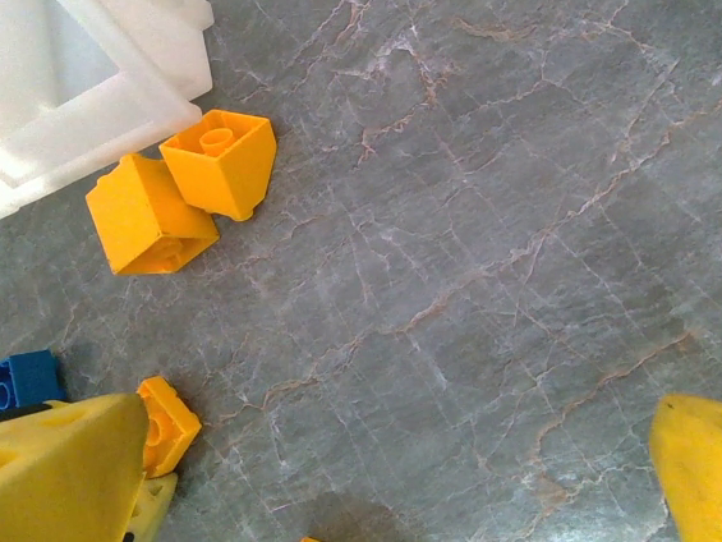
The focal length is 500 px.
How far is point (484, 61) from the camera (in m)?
0.17
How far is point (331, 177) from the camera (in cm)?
19.8
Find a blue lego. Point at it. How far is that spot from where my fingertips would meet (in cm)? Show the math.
Where the fingertips would meet: at (400, 418), depth ≈ 9.3 cm
Blue lego: at (19, 381), depth ≈ 24.0 cm
Forward = object depth − fingertip depth = 24.0 − 9.3 = 14.7 cm
Right of the fingertips ≈ -18.5 cm
Down from the fingertips ≈ 3.8 cm
Distance = √(forward² + right² + down²) = √(14.7² + (-18.5)² + 3.8²) = 23.9 cm
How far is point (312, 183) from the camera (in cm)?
20.1
